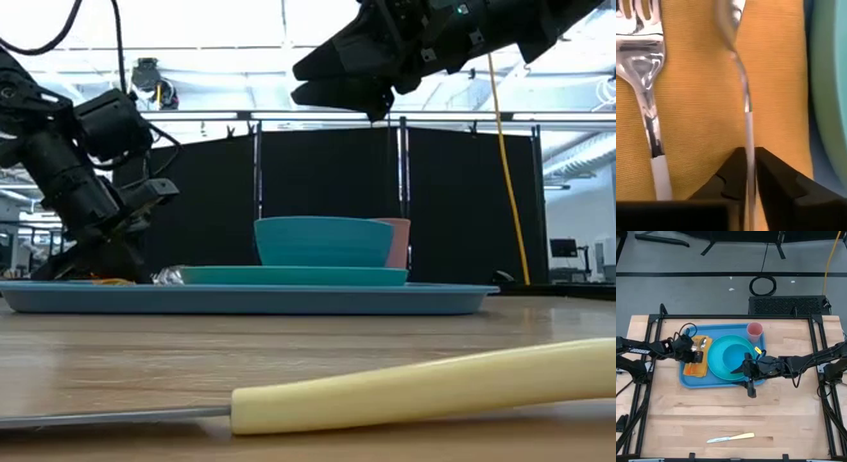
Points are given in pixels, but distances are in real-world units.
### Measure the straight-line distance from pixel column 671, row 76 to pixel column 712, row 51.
22 mm

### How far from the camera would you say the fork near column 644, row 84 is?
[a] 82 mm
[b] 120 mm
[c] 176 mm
[a]

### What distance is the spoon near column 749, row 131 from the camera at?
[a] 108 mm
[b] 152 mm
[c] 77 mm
[a]

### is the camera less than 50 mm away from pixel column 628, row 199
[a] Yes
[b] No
[b]

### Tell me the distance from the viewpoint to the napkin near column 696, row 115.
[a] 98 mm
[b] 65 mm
[a]

